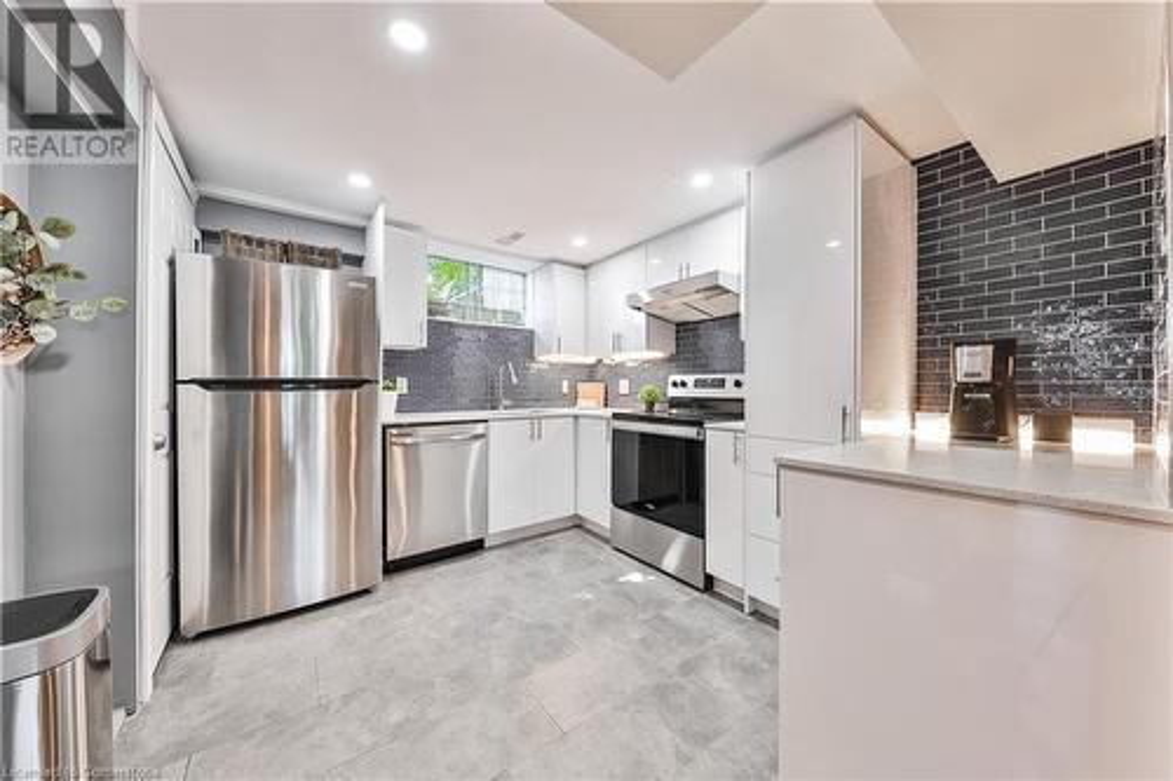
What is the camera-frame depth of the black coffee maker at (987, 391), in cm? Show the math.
Edges: (983, 339), (983, 441)
Actual size across the view ≈ 37.1 cm
Size in pixels = 441 - 339 = 102 px
Focal length ≈ 450 px
Depth = focal length * actual size / size in pixels = 450 * 37.1 / 102 = 163.7 cm
